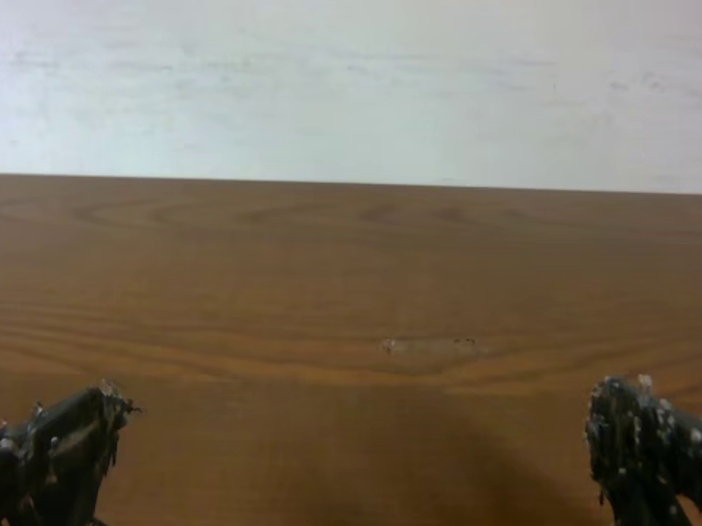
distance from camera to point (209, 152) (cm)? A rough figure will do.
60 centimetres
I want to know how far the small pale scuff at (429, 347) is from the camera. Report lengths in cm. A rough figure will do.
36 centimetres
Along the viewing direction, how far away is the white wall at (348, 73) (cm)? A rough figure will do.
55 centimetres
From this vantage point, how far off is point (560, 257) (cm)? A rough figure will do.
47 centimetres
Between point (230, 487) and point (237, 399), which is nearer the lens?
Point (230, 487)
Checking: how far is point (152, 171) from my camera right now (cm)? A rough figure will do.
62 centimetres
